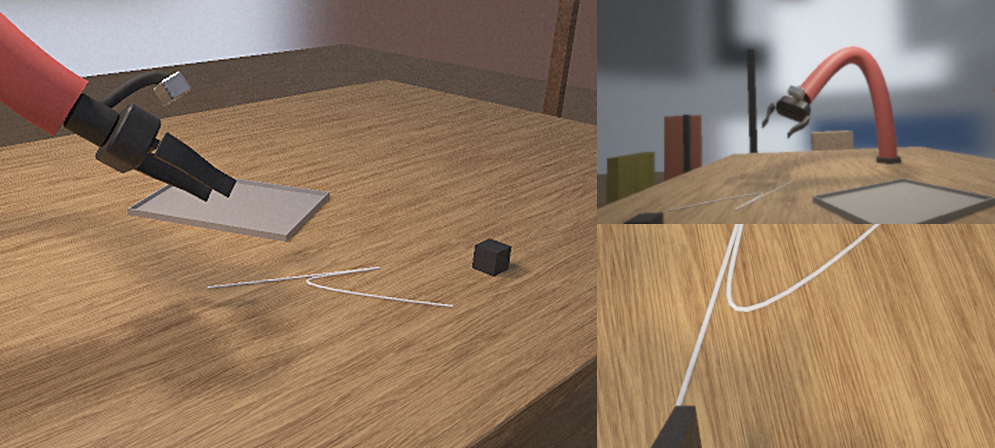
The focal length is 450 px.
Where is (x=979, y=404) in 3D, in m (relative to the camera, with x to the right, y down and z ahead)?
(0.130, 0.048, 0.309)

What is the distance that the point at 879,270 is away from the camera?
0.331m

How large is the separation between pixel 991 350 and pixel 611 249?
0.271 m

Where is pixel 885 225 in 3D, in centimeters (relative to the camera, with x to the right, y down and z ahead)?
(7.1, -8.7, 35.5)

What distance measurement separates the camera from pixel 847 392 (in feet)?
0.903

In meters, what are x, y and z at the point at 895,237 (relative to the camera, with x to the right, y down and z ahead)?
(0.078, -0.077, 0.353)

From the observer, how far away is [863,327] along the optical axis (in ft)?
0.991

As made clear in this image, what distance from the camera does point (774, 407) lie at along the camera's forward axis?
10.00 inches

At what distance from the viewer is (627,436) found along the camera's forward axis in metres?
0.221

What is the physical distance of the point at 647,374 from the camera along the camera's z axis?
0.238 m

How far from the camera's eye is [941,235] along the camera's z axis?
1.229 ft

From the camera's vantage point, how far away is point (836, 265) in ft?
1.043

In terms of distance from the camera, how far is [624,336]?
243 millimetres
